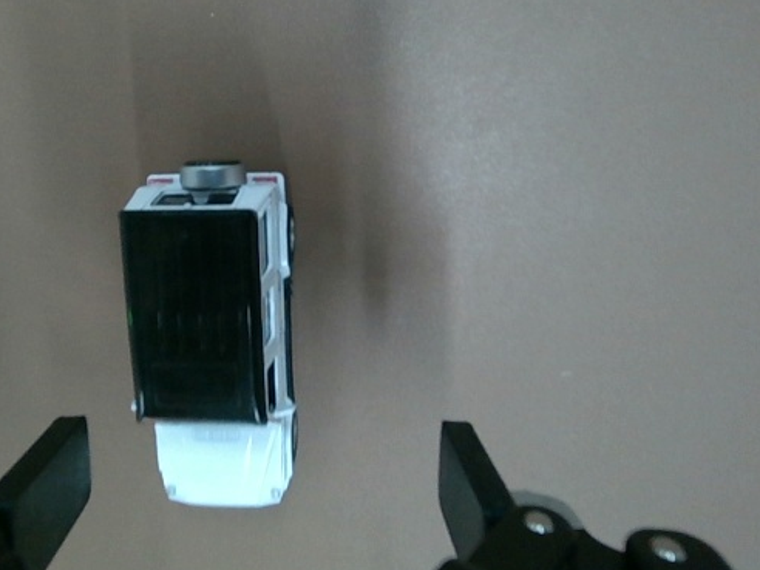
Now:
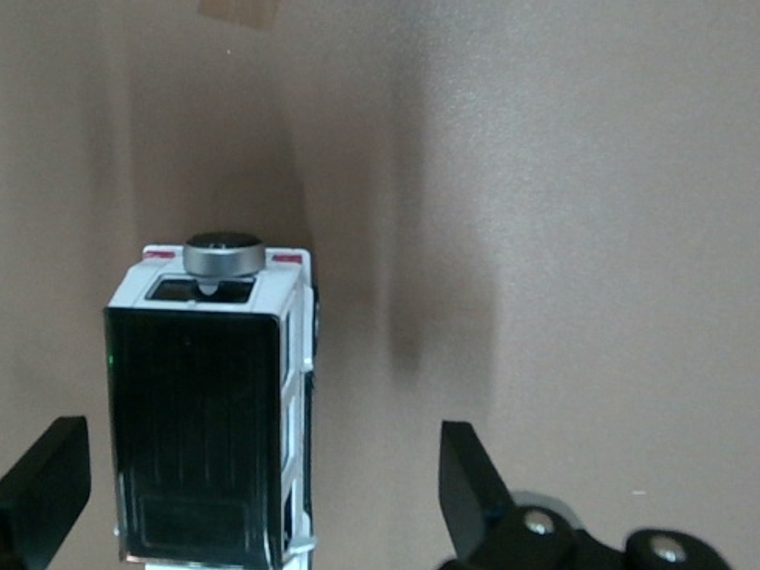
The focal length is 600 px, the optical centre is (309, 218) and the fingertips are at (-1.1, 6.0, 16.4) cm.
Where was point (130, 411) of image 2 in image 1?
[140, 293]
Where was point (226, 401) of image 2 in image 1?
[217, 281]
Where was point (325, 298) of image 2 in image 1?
[299, 227]
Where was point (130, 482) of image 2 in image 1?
[143, 353]
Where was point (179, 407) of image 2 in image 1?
[181, 288]
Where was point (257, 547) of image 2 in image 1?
[246, 402]
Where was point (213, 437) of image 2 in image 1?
[208, 312]
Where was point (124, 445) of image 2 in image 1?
[137, 322]
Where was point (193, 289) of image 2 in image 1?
[189, 200]
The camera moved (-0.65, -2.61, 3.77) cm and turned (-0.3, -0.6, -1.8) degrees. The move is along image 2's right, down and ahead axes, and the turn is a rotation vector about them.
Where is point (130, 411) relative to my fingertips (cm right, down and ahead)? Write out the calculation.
Match in image 1: (140, 293)
Lens distortion: small
Corrected for the turn = (140, 293) rotated by (0.3, 0.6, 1.8) degrees = (145, 284)
Disparity in y = 284 - 411 = -127 px
Pixels from centre = 284 - 218 = 66 px
Depth = (focal length × move down - pixels from centre × move ahead) / disparity = (600 × (-2.61) - 66 × 3.77) / (-127) = (-1566 - 248.82) / (-127) = -1814.82 / (-127) = 14.3 cm
Right of the camera = (x - centre x) × depth / focal length = (130 - 309) × 14.3 / 600 = -4.3 cm
Down from the camera = (y - centre y) × depth / focal length = (411 - 218) × 14.3 / 600 = 4.6 cm
From the fingertips = (right, down, depth) - fingertips = (-4.3, 4.6, 14.3) - (-1.1, 6.0, 16.4) = (-3.2, -1.4, -2.1) cm
Would the fingertips close on that exact spot? maybe
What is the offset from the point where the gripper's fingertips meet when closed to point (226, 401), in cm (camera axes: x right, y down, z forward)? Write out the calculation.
Match in image 1: (217, 281)
Lens distortion: small
Corrected for the turn = (217, 281) rotated by (0.3, 0.6, 1.8) degrees = (222, 275)
Disparity in y = 275 - 401 = -126 px
Pixels from centre = 275 - 218 = 57 px
Depth = (focal length × move down - pixels from centre × move ahead) / disparity = (600 × (-2.61) - 57 × 3.77) / (-126) = (-1566 - 214.89) / (-126) = -1780.89 / (-126) = 14.1 cm
Right of the camera = (x - centre x) × depth / focal length = (226 - 309) × 14.1 / 600 = -2.0 cm
Down from the camera = (y - centre y) × depth / focal length = (401 - 218) × 14.1 / 600 = 4.3 cm
From the fingertips = (right, down, depth) - fingertips = (-2.0, 4.3, 14.1) - (-1.1, 6.0, 16.4) = (-0.9, -1.7, -2.3) cm
Would the fingertips close on that exact spot? no
